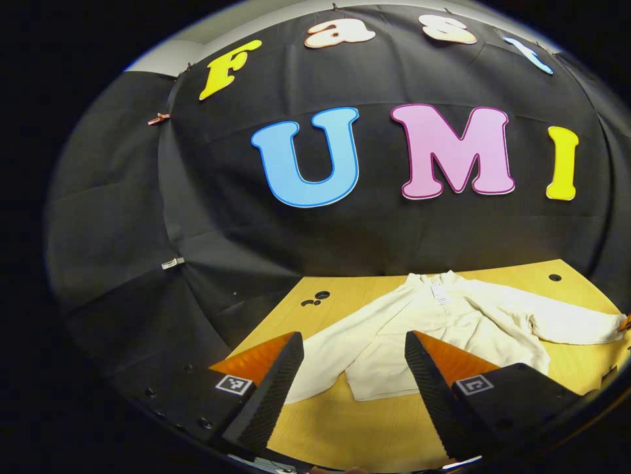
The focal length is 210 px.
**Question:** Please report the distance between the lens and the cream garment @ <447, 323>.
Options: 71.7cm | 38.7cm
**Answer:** 38.7cm

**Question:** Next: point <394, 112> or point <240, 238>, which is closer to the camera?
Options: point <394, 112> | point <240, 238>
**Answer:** point <394, 112>

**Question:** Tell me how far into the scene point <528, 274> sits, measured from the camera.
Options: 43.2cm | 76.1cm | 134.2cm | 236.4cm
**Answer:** 43.2cm

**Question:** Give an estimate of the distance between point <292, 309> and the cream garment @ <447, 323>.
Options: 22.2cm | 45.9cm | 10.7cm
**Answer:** 45.9cm

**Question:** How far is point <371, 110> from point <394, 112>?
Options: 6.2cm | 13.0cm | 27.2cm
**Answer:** 6.2cm

